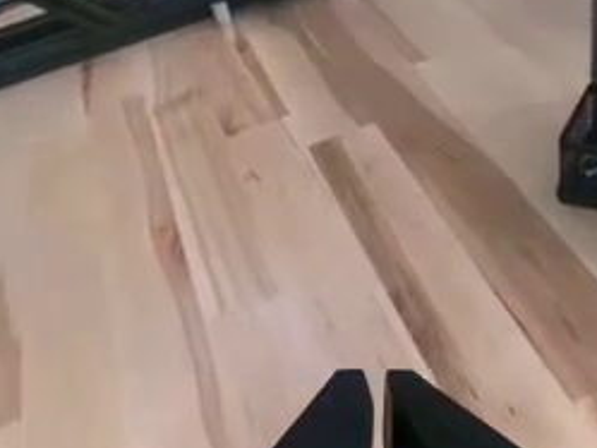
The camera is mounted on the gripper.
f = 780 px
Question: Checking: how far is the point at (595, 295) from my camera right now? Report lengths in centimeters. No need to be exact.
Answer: 34 cm

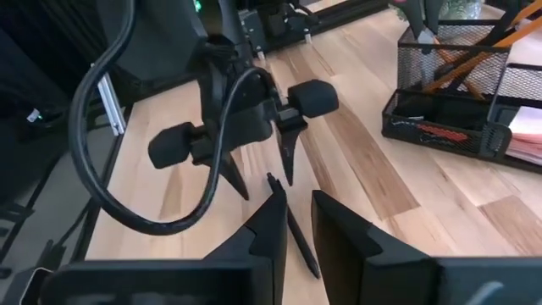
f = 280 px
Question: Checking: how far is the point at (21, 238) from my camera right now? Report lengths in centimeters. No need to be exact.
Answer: 166 cm

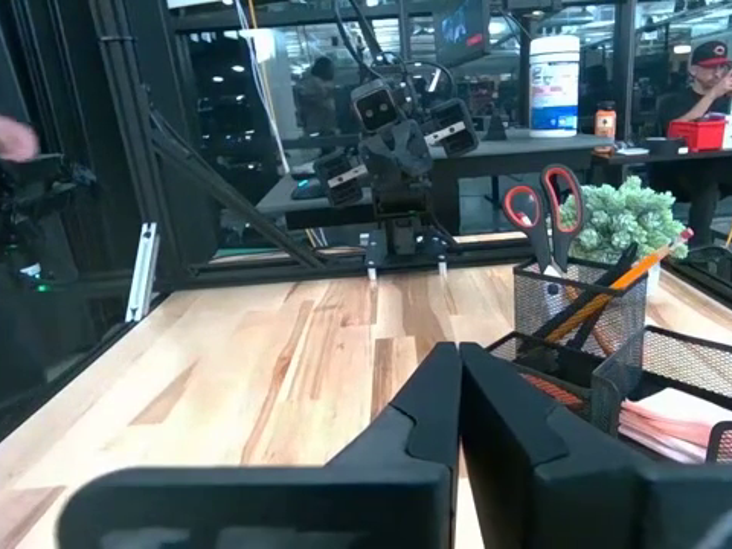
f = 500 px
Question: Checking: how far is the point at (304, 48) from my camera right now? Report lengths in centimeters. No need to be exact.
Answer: 362 cm

